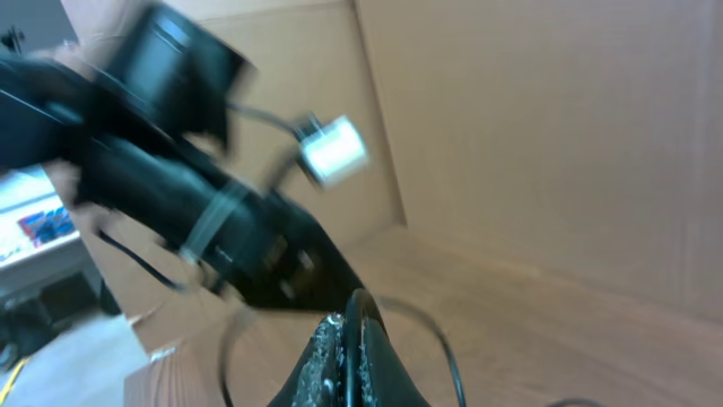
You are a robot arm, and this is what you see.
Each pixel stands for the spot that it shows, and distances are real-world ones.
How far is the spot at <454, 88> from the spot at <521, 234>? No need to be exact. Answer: 338 mm
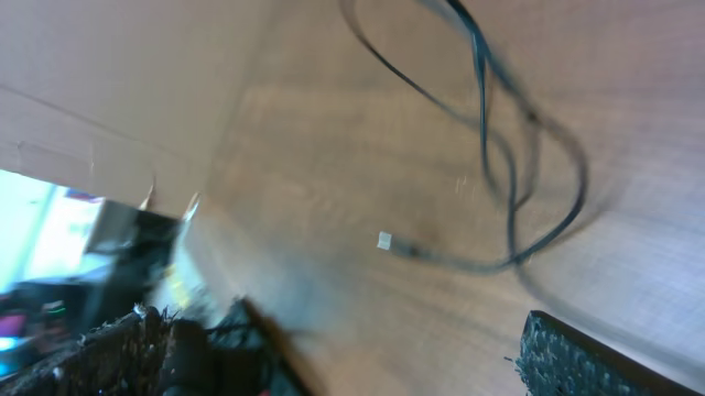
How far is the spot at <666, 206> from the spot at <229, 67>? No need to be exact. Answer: 882 mm
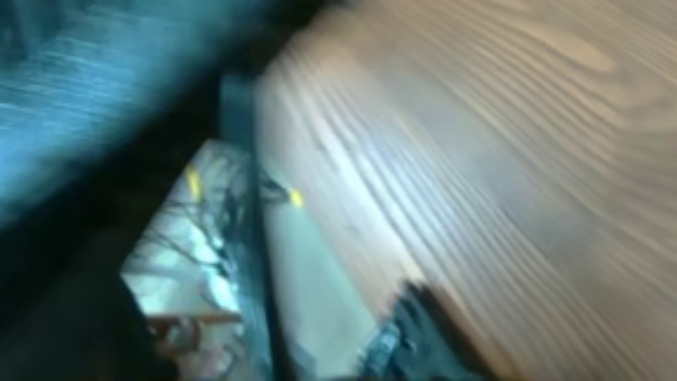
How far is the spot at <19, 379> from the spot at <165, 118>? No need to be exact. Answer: 45 mm
